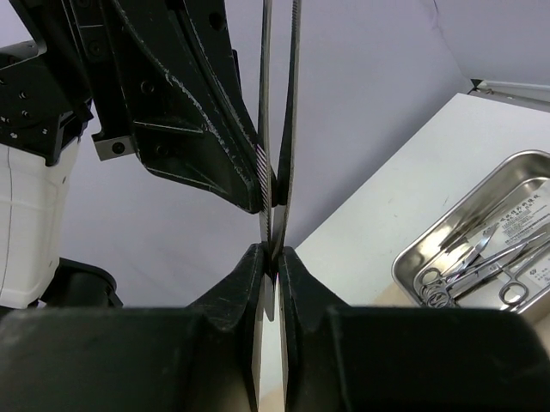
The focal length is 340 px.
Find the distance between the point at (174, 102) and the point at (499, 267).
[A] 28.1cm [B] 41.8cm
B
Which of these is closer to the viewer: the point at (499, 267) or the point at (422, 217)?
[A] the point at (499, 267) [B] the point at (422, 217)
A
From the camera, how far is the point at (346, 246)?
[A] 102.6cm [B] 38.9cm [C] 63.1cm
C
